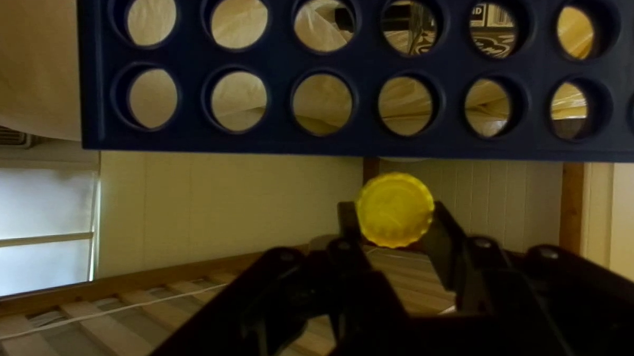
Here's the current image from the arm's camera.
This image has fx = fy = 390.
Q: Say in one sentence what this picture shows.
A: A black gripper holds a round yellow disc near a dark blue board with rows of round holes, inside a room.
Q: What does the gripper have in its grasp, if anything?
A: A round yellow disc
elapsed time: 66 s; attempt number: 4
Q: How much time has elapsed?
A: 66 s
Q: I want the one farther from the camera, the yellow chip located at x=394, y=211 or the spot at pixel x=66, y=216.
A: the spot at pixel x=66, y=216
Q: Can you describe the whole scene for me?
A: A dark blue panel with round holes runs across the top of the view, and a black gripper with a yellow ridged disc is below it. Behind them is a room with pale panelled walls, a bright window on the left and wooden trim. The room appears tilted or upside down, and some cluttered items show through the holes.
